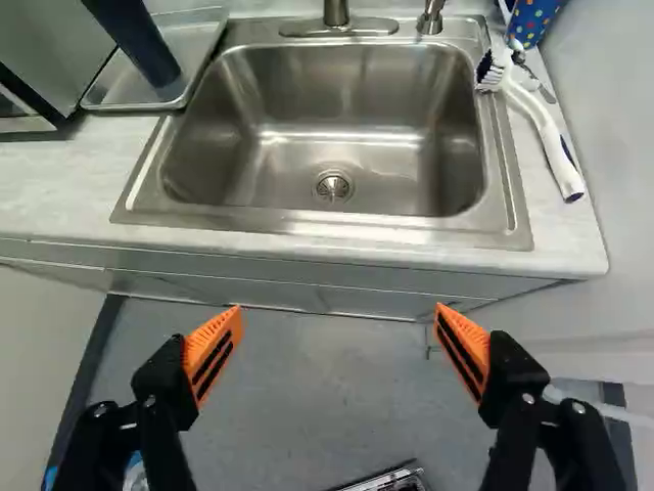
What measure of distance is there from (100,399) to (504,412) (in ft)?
5.272

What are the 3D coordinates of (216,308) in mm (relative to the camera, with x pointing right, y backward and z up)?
(-585, -1194, -261)

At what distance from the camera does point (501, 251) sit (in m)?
0.325

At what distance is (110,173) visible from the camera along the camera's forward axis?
1.384ft

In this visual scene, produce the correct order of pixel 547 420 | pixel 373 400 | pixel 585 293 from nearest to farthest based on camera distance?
pixel 547 420
pixel 585 293
pixel 373 400

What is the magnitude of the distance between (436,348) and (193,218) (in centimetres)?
104.4

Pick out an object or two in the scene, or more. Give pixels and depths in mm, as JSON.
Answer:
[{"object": "steel sink", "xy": [338, 143], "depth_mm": 676}, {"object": "counter", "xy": [60, 195], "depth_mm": 414}, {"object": "shallow metal tray", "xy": [197, 36], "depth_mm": 550}, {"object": "white-handled brush", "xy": [536, 119], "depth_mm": 378}, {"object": "spotted blue cup", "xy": [530, 19], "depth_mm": 412}]

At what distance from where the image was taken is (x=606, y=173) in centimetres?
31.2

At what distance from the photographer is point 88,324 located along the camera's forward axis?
112.9 centimetres

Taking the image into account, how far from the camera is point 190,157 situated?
1.547 ft

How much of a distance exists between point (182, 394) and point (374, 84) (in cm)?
66.9

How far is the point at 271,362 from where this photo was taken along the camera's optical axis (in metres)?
1.098

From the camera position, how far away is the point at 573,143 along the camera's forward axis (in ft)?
1.221

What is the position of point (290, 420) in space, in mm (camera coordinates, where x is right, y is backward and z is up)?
(-189, -1016, -691)

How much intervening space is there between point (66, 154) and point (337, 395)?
111.2cm

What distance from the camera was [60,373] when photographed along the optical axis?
3.364 ft

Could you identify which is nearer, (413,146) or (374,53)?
(374,53)

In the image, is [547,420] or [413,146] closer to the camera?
[547,420]
